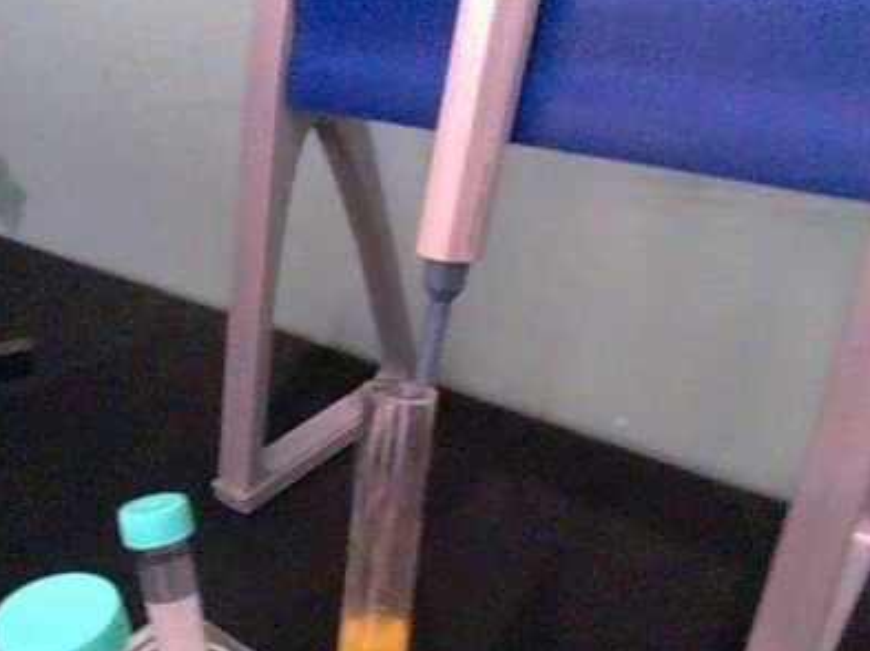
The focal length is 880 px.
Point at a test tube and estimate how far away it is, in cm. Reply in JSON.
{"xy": [399, 410], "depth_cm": 21.5}
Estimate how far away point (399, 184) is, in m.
0.539
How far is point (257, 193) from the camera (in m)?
0.413
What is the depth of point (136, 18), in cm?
61.6
